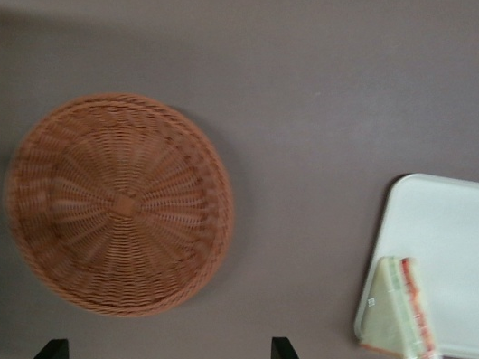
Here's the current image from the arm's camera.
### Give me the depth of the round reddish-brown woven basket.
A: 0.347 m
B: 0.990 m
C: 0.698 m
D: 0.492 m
D

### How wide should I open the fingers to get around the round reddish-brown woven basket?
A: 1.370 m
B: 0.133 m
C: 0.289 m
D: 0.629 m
C

